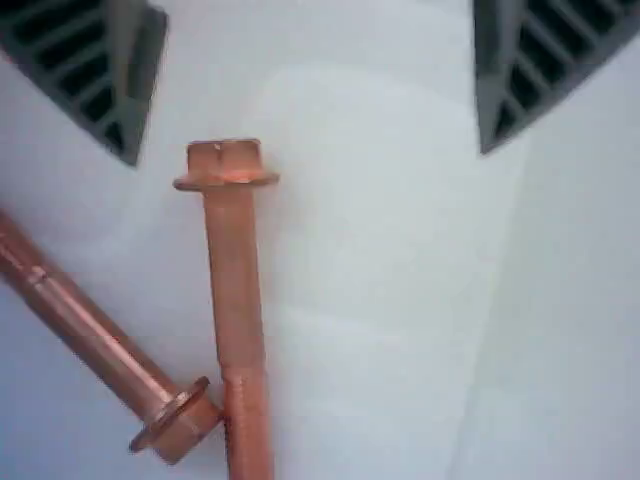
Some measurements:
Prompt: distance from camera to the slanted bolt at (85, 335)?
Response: 0.179 m.

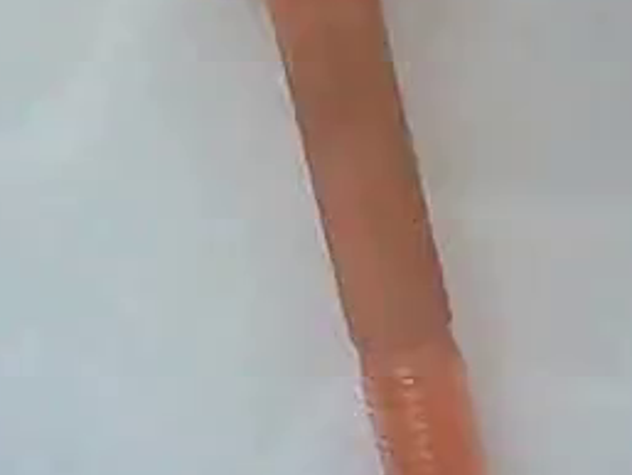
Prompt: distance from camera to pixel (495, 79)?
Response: 0.229 m.

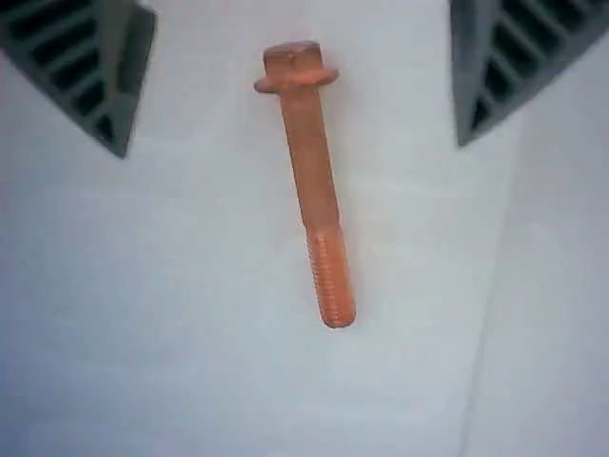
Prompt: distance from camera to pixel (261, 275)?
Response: 0.226 m.

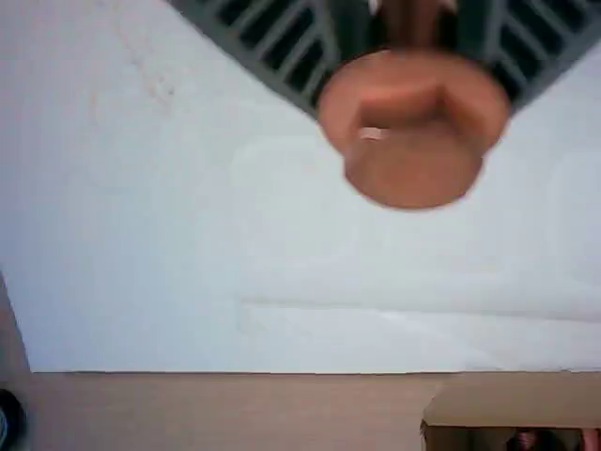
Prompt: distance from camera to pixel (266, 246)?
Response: 0.225 m.

